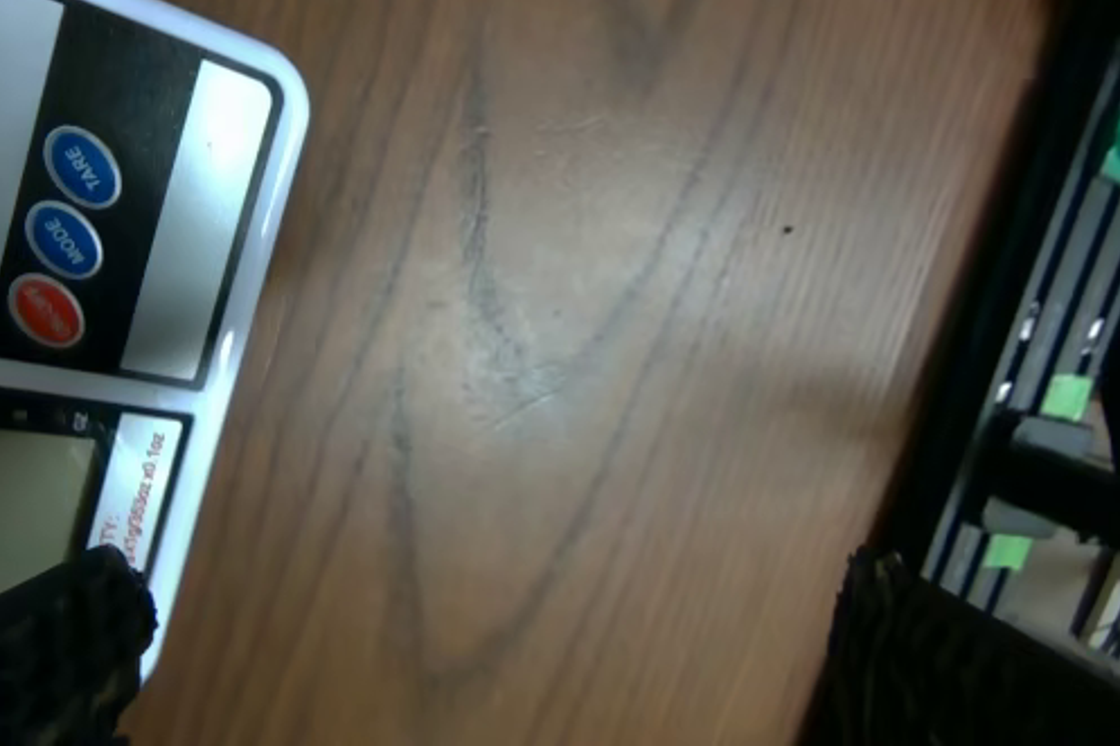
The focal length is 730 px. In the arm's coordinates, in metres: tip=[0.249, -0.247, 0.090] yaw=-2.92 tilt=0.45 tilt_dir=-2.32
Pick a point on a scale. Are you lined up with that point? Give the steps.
Scale: at (41, 134)
Spot straight below the gripper: (348, 397)
Error right in the image ≈ -0.058 m
Error up in the image ≈ 0.061 m
Image right, in the arm's axes = (cos(yaw), sin(yaw)) = (cos(-2.92), sin(-2.92)) = (-0.976, -0.220)
Image up, in the arm's axes = (-sin(yaw), cos(yaw)) = (0.220, -0.976)
Move = error right × image right + error up × image up = -0.058 × (-0.976, -0.220) + 0.061 × (0.220, -0.976) = (0.070, -0.047) m
Target = tip + move = (0.249, -0.247) + (0.070, -0.047) = (0.319, -0.294) m
Distance to move = √(0.070² + (-0.047)²) = 0.084 m
Lined up (within 0.02 m)? 0.084 ≥ 0.02, so no
